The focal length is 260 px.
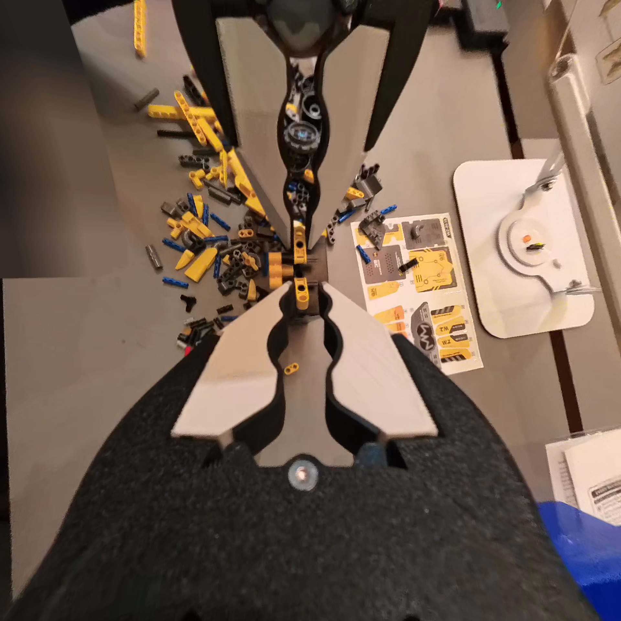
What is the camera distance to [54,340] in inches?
9.48

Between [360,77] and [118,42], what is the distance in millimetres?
345

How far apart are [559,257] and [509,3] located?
384 millimetres

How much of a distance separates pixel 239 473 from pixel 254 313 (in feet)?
0.210

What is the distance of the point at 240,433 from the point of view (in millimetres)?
64

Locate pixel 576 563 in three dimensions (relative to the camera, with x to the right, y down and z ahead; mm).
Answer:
(211, 200, 206)

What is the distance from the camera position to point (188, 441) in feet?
0.205

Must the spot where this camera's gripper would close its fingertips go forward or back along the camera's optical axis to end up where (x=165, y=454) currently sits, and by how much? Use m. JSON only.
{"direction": "back", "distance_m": 0.093}

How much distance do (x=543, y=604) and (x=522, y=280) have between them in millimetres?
378

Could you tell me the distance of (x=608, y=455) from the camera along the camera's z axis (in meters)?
0.321

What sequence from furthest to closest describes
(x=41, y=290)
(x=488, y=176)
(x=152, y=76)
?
(x=488, y=176) → (x=152, y=76) → (x=41, y=290)

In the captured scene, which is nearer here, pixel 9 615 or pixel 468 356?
pixel 9 615

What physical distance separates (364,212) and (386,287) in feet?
0.300

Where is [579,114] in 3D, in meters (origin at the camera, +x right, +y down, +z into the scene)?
(0.188, -0.137, 0.183)

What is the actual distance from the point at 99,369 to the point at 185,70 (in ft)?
1.087

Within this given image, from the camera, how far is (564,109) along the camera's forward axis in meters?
0.189

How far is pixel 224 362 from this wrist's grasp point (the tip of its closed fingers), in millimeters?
81

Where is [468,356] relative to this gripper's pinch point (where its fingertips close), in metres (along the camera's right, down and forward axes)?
(0.187, 0.069, 0.154)

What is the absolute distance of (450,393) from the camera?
0.074 m

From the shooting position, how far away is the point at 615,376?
33.6 cm

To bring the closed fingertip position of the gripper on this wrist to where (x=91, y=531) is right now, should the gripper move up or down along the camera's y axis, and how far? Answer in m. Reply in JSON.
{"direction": "down", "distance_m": 0.055}

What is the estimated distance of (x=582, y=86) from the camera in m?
0.184

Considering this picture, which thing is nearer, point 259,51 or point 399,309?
point 259,51

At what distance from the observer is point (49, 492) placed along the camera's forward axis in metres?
0.228

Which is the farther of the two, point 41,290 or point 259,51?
point 41,290

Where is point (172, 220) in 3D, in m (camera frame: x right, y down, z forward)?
(-0.139, -0.090, 0.263)

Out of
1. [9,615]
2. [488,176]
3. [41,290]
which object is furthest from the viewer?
[488,176]
